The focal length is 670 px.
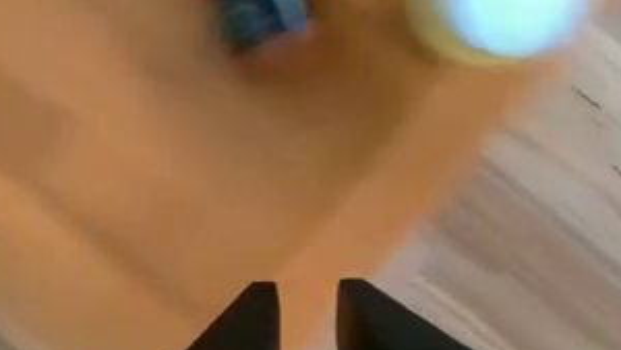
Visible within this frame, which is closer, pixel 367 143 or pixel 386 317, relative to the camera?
pixel 386 317

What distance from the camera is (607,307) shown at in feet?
0.83

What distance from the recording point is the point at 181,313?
0.853ft

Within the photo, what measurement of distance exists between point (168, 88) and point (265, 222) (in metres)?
0.06

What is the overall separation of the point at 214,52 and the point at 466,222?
4.30 inches

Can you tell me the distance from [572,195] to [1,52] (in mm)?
213

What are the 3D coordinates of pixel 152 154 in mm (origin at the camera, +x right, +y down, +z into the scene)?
(-59, -8, 248)

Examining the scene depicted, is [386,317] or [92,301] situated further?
[92,301]

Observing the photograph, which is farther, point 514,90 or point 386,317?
point 514,90

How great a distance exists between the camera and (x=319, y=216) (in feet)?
0.82

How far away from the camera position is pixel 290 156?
0.810 ft

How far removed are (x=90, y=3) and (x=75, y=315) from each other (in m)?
0.12

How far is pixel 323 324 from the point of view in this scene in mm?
259

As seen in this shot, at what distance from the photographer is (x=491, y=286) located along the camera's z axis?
0.830ft

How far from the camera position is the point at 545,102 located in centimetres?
24.0

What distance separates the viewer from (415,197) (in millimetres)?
248

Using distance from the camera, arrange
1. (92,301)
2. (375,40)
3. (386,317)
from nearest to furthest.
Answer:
(386,317)
(375,40)
(92,301)

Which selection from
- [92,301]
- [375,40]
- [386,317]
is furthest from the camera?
[92,301]

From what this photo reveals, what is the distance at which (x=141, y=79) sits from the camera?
0.24 m

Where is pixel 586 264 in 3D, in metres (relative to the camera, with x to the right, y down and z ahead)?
(0.098, 0.032, 0.250)

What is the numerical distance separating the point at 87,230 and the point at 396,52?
13.3 centimetres

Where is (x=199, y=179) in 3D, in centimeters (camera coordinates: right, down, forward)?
(-4.2, 0.2, 24.9)
